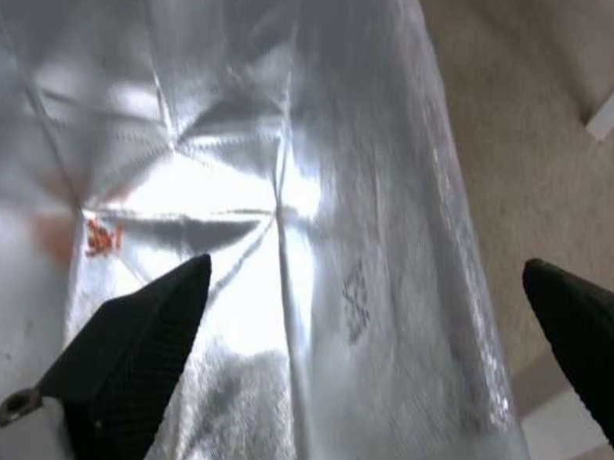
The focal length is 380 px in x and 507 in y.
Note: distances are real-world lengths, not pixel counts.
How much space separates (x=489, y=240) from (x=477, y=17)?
0.393 meters

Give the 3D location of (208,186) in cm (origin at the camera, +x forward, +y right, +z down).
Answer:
(35.6, -8.9, -2.9)

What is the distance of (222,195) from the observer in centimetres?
36.1

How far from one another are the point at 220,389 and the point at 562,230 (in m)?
0.433

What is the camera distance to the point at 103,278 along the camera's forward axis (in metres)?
0.325

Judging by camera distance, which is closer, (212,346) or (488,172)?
(212,346)

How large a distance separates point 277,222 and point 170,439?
166 millimetres

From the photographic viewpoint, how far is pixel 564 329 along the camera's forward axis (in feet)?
0.308

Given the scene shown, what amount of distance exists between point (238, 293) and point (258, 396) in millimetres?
71

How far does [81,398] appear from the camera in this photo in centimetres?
6.6

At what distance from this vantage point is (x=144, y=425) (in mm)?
81

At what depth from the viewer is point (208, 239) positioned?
1.167 ft

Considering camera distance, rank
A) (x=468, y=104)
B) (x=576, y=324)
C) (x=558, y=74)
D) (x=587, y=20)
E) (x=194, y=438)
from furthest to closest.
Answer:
(x=587, y=20), (x=558, y=74), (x=468, y=104), (x=194, y=438), (x=576, y=324)

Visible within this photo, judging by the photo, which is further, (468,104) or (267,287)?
(468,104)

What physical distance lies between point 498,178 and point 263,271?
12.82 inches

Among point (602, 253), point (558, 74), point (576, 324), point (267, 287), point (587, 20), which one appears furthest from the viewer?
point (587, 20)

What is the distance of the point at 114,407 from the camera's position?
0.070 m

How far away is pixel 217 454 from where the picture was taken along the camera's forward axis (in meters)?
0.281

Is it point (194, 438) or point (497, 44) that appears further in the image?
point (497, 44)

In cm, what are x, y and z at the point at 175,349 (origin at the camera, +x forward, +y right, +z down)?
(9.3, -3.2, 2.2)

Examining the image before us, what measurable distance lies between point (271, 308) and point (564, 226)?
1.255 feet

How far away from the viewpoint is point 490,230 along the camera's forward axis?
43.6 centimetres

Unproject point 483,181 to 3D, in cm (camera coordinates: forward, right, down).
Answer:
(47.2, 22.6, -4.7)
